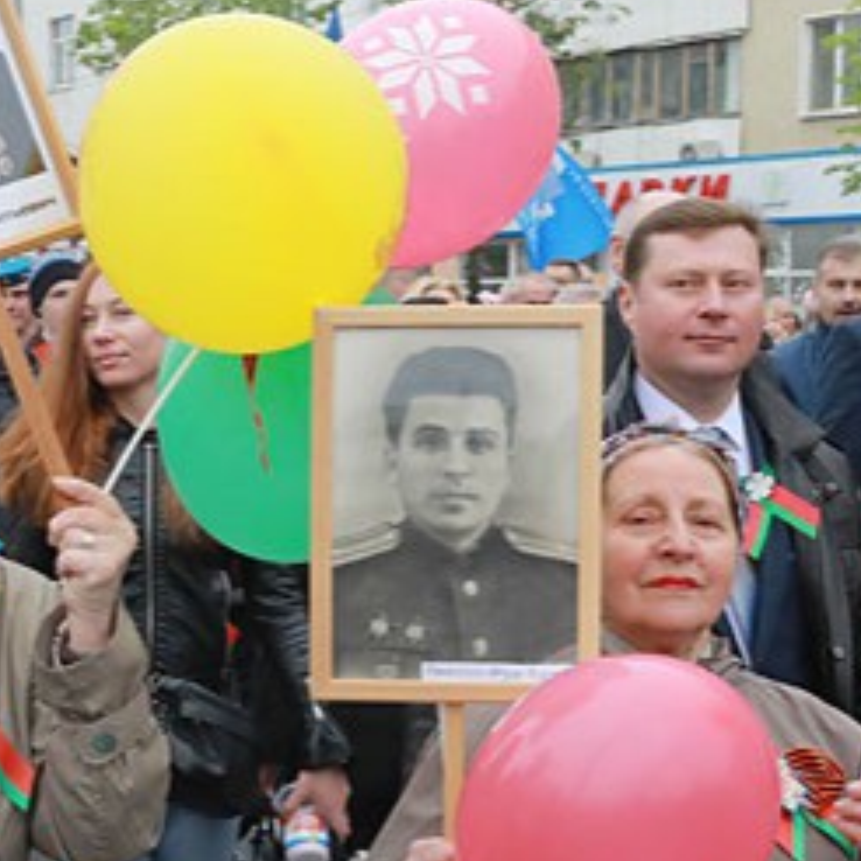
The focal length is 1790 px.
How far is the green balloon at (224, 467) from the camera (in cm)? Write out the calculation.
Edge pixels: (278, 352), (278, 564)
Real span: about 31.7 cm
Apparent span = 564 - 352 = 212 px
Distance = focal length * real span / apparent span = 1790 * 31.7 / 212 = 267.7 cm
